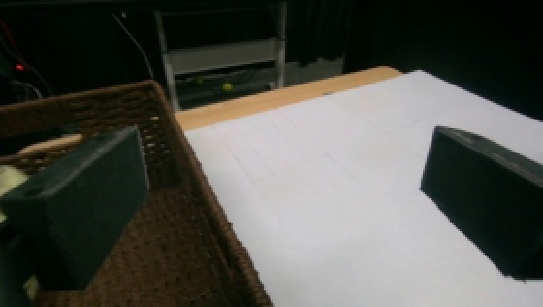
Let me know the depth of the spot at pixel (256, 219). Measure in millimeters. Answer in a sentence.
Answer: Along the camera's viewing axis, the spot at pixel (256, 219) is 309 millimeters out.
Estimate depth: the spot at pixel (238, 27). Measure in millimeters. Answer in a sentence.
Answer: The distance between the camera and the spot at pixel (238, 27) comes out to 1682 millimeters.
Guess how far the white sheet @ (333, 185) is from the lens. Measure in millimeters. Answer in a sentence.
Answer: Measured from the camera, the white sheet @ (333, 185) is 355 millimeters away.
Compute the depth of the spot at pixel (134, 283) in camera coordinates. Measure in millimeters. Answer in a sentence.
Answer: Looking through the camera, the spot at pixel (134, 283) is about 246 millimeters away.
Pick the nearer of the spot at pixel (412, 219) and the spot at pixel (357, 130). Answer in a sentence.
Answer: Between the spot at pixel (412, 219) and the spot at pixel (357, 130), the lens is nearest to the spot at pixel (412, 219).
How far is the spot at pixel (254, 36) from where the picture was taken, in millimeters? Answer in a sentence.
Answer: The spot at pixel (254, 36) lies at roughly 1762 millimeters from the camera.
